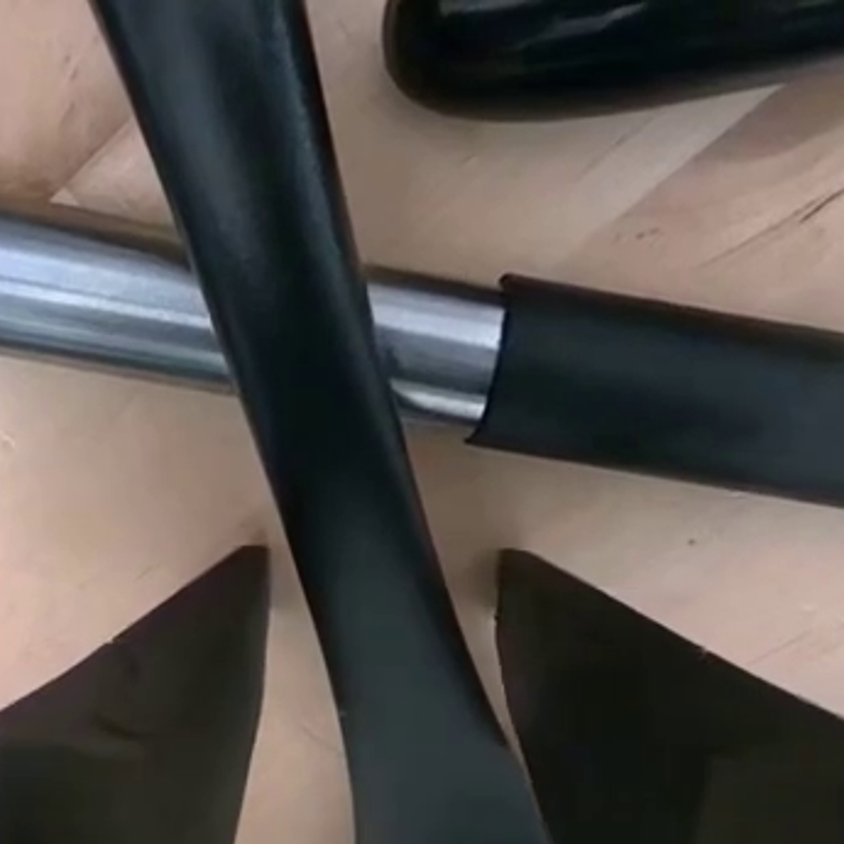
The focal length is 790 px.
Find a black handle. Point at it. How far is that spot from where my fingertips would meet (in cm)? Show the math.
Where the fingertips would meet: pixel (396, 579), depth ≈ 10.9 cm
Black handle: pixel (647, 387), depth ≈ 8.2 cm
Forward = object depth − fingertip depth = 8.2 − 10.9 = -2.7 cm
Right of the fingertips ≈ 2.4 cm
Down from the fingertips ≈ -2.4 cm
Total distance = √(forward² + right² + down²) = √((-2.7)² + 2.4² + (-2.4)²) = 4.3 cm
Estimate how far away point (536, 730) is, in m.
0.091
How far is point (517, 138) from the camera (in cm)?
9.1
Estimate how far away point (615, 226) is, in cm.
9.4
